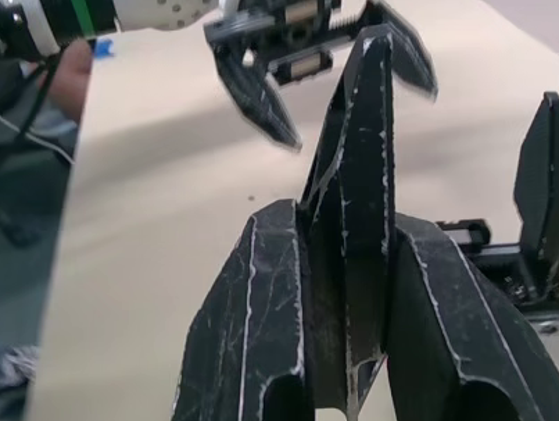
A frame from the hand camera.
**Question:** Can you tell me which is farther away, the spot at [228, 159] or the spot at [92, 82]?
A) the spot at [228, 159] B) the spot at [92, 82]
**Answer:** B

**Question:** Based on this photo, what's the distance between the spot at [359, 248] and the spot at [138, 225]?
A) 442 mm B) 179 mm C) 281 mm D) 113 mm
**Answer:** C

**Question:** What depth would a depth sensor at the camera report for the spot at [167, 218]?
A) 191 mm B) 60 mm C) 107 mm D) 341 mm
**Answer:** D

